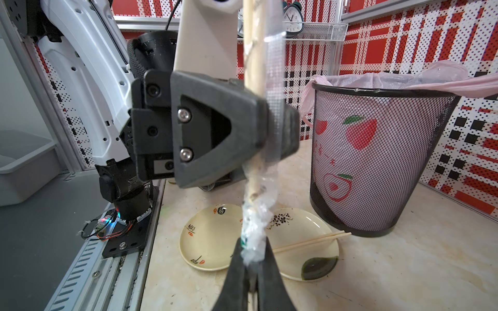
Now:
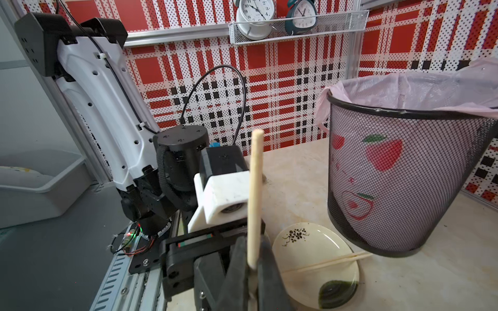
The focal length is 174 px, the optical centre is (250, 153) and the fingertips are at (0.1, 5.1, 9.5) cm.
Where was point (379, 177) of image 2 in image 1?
[357, 155]
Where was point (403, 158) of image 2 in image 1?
[378, 136]
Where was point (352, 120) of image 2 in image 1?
[334, 103]
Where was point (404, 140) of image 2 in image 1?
[378, 118]
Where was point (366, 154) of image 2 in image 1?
[346, 134]
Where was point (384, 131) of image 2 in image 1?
[361, 110]
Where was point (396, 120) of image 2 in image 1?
[372, 99]
